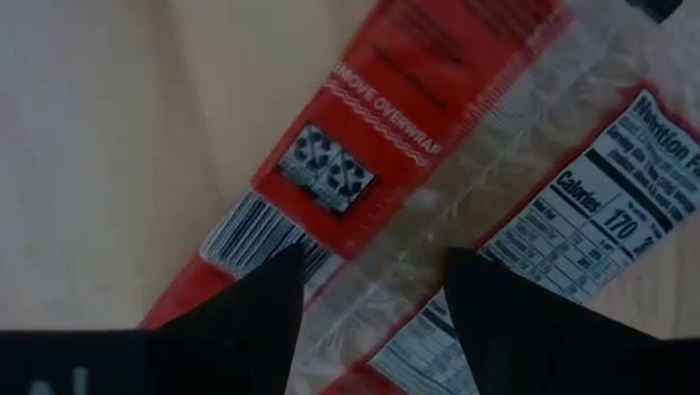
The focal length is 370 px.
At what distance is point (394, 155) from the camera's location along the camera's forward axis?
0.335 feet

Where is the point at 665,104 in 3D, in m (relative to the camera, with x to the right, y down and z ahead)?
(0.081, -0.024, 0.096)

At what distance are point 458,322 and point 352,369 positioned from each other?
0.041 meters

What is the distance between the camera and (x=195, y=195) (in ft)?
0.379

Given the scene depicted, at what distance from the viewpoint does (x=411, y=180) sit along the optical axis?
0.338ft

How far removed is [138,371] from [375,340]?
0.089 metres

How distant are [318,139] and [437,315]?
0.063 meters

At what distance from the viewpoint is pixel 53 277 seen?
0.413ft

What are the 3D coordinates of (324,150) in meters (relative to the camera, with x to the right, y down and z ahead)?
(-0.007, -0.013, 0.103)

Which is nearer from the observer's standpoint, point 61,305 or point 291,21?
point 291,21

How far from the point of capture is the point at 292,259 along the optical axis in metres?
0.094

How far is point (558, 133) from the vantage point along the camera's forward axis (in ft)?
0.323

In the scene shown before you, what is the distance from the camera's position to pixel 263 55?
4.10 inches

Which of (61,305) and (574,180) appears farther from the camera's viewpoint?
(61,305)

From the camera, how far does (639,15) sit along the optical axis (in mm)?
93

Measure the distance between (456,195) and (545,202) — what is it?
0.079 ft

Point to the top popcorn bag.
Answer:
(356, 163)
